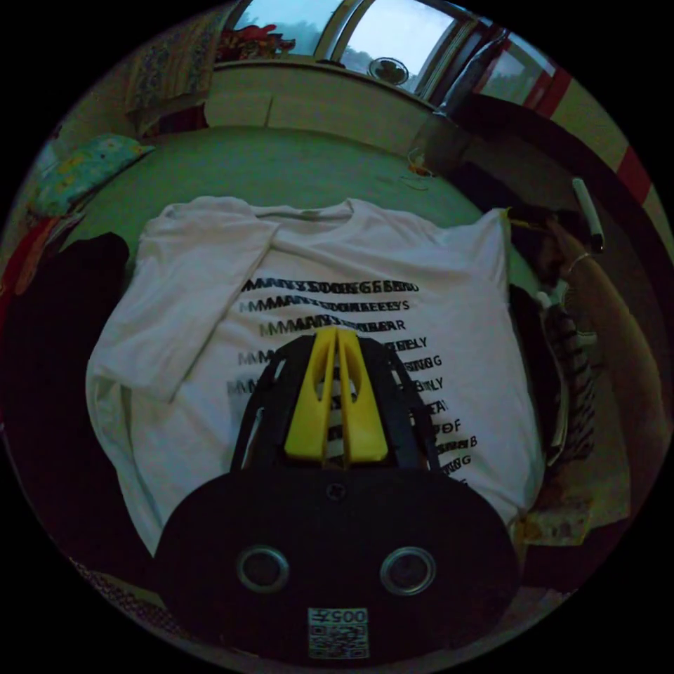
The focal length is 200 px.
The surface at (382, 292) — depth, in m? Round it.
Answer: 0.33 m or so.
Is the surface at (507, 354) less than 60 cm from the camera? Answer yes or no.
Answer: yes
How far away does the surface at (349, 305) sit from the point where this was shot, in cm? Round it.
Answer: Somewhere near 30 cm.
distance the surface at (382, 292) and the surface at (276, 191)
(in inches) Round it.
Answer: Somewhere around 15 in.
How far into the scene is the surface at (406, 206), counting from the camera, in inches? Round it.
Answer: Depth: 22 in.
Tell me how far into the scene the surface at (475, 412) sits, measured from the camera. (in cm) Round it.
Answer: 28 cm from the camera.
